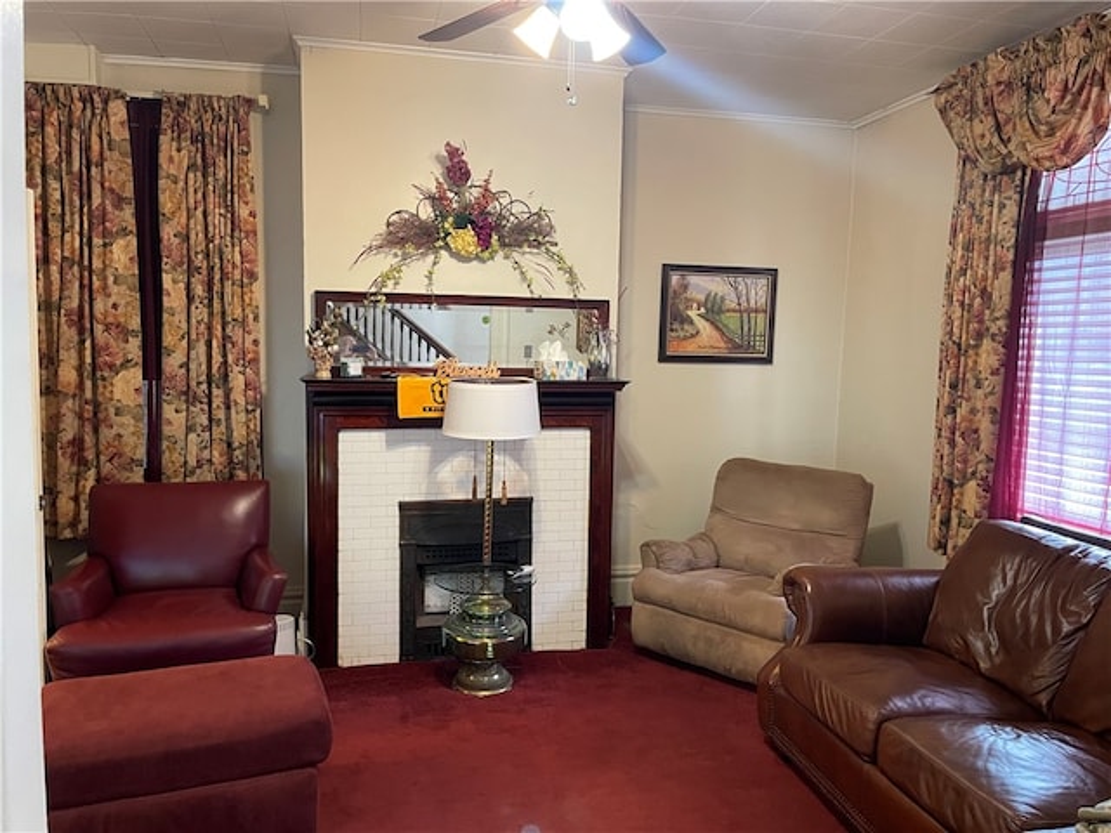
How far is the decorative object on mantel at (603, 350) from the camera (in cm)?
385.7
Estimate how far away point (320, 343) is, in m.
3.502
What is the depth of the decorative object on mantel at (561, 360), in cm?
378.7
